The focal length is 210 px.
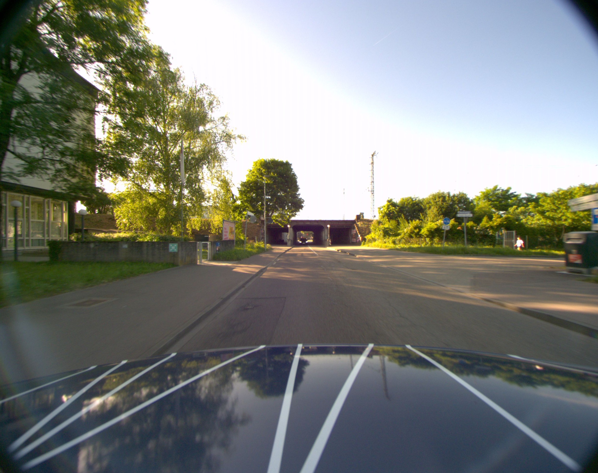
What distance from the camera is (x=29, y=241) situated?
1578 centimetres

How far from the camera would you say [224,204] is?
26.8 metres

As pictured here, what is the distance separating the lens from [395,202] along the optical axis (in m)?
41.3

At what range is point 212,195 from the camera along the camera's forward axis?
2466cm

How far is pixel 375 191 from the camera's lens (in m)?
49.6

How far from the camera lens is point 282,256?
1855cm

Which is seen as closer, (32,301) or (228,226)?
(32,301)

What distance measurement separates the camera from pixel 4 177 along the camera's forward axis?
623cm

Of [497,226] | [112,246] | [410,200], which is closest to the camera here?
[112,246]

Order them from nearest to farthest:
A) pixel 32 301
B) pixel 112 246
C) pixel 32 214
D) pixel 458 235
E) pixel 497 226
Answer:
pixel 32 301 < pixel 112 246 < pixel 32 214 < pixel 497 226 < pixel 458 235

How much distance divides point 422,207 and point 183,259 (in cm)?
4185

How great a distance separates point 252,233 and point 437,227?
101 feet

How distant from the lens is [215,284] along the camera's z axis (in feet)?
23.7

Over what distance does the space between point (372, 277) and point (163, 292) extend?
773cm

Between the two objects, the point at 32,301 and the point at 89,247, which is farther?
the point at 89,247

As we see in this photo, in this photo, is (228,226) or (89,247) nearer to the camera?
(89,247)

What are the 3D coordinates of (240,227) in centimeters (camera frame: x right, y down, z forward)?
(-1027, -198, 3635)

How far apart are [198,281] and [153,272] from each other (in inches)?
104

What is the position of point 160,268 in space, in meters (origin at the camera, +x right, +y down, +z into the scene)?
(-6.38, 1.34, 9.61)

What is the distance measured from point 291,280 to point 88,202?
9.61 meters

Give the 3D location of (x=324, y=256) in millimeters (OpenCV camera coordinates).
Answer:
(2138, 1591, 18418)

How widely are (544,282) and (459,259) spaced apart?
23.6 ft

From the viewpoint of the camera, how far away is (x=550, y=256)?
17374 mm
